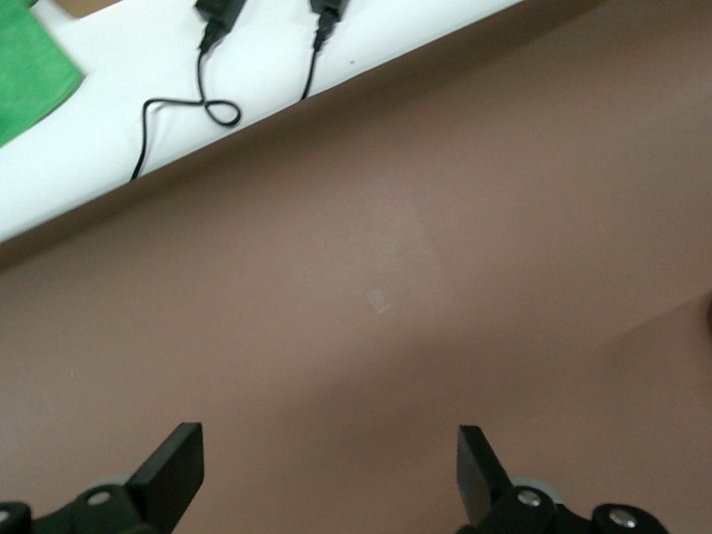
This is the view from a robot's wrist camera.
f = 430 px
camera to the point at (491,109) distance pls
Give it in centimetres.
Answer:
roughly 44.8 centimeters
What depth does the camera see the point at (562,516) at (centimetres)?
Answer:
roughly 10.1 centimeters
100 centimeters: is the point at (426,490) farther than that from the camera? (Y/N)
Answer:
N
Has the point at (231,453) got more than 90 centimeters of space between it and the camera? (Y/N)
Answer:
N
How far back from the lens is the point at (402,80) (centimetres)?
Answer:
roughly 45.0 centimeters
